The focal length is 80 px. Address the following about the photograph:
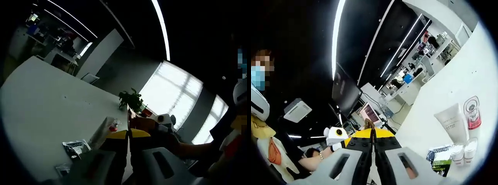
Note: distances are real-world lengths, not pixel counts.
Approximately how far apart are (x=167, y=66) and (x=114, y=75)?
6.964ft

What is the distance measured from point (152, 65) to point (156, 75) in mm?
426

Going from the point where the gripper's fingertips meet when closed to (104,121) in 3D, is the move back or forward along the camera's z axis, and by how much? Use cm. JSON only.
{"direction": "forward", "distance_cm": 14.5}

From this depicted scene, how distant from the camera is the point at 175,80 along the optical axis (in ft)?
7.633

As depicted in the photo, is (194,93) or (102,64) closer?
(194,93)

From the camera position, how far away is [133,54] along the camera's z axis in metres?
3.280

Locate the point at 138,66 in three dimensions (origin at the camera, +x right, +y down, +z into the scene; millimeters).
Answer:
(490, -990, 3023)

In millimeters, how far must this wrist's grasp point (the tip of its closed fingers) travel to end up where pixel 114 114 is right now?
727

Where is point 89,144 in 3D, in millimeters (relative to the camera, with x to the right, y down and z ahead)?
(-159, 233, 283)

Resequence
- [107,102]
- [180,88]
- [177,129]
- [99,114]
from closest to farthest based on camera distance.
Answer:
[99,114]
[107,102]
[177,129]
[180,88]

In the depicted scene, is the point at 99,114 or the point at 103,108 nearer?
the point at 99,114

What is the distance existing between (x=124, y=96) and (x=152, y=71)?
2054 millimetres

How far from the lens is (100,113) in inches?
25.25

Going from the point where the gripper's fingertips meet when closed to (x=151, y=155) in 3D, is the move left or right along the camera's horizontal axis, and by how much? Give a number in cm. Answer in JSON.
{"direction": "right", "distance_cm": 2.3}

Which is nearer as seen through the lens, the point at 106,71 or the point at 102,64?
the point at 102,64

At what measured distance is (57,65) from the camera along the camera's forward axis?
92.85 inches

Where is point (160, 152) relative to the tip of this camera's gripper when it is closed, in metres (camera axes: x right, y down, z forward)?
(0.031, -0.002, -0.076)

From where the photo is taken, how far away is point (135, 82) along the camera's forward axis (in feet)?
9.468

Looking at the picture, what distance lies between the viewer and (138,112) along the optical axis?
1.251m

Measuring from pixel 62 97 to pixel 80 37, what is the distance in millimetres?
6035

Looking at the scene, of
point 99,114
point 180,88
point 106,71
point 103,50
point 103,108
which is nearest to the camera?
point 99,114

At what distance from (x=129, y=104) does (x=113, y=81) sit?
7.622ft

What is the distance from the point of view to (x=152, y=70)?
2753 mm

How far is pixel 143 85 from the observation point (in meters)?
2.732

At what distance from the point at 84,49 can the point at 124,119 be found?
6106 mm

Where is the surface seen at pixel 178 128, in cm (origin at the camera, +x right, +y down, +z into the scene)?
(158.0, 108.1, 188.5)

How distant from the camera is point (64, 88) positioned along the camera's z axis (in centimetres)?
53.2
